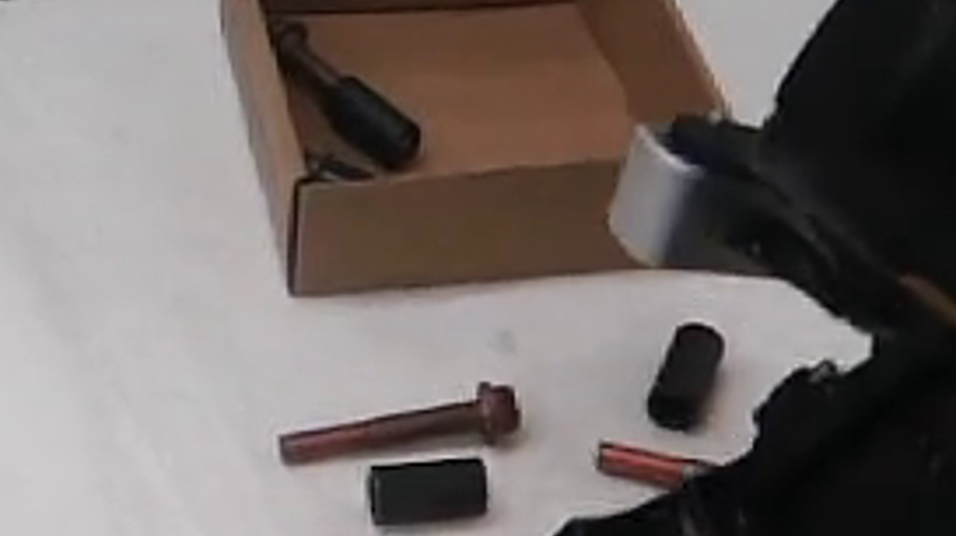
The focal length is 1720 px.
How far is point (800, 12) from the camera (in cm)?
69.8
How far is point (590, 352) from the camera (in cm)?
55.9
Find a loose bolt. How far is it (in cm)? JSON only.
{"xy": [393, 436], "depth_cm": 51.5}
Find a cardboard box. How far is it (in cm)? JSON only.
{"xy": [499, 236], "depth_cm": 55.7}
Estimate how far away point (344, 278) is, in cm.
55.6
